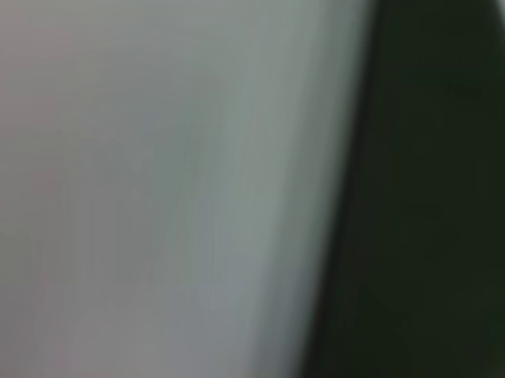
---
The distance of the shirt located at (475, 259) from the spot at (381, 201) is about 0.034 metres.
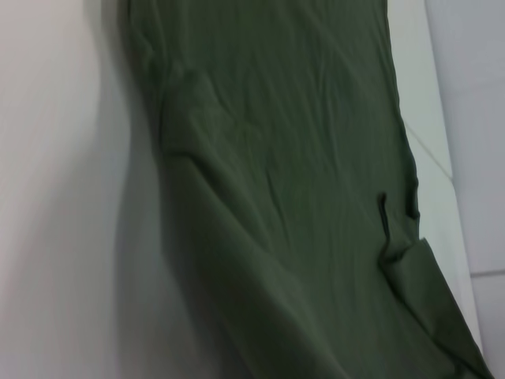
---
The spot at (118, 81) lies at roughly 0.236 metres from the camera.
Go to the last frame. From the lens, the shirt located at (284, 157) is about 0.356 metres away.
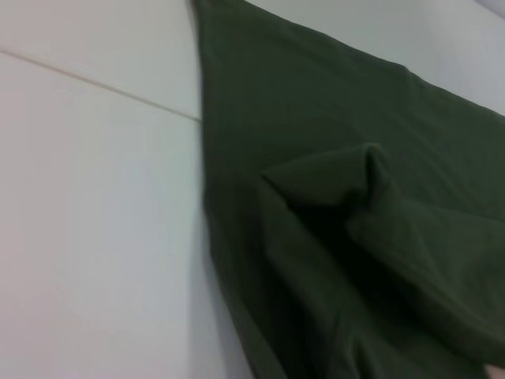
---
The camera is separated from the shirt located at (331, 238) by 0.284 metres.
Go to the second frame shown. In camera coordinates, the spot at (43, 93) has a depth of 0.199 metres.
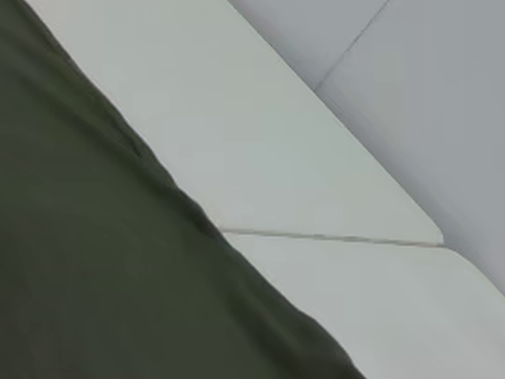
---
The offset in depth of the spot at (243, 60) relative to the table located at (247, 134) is 0.130 metres.
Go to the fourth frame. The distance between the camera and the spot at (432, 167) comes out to 0.944 metres.
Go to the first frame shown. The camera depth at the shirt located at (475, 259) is 0.233 metres.
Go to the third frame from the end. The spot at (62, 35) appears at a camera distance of 0.213 metres.
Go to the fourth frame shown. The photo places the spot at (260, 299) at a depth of 0.596 metres.
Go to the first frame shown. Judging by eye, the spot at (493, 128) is 0.251 metres from the camera.
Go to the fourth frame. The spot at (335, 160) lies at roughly 0.889 metres from the camera.
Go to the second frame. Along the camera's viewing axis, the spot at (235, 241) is 0.255 metres out.
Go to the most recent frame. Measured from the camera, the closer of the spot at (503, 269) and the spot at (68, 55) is the spot at (68, 55).
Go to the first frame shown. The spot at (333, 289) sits 0.244 metres from the camera.
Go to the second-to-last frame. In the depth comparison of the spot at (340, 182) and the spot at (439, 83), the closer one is the spot at (340, 182).
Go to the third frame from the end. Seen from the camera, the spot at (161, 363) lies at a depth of 0.223 metres.
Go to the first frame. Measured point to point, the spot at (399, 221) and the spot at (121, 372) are 0.111 metres apart.
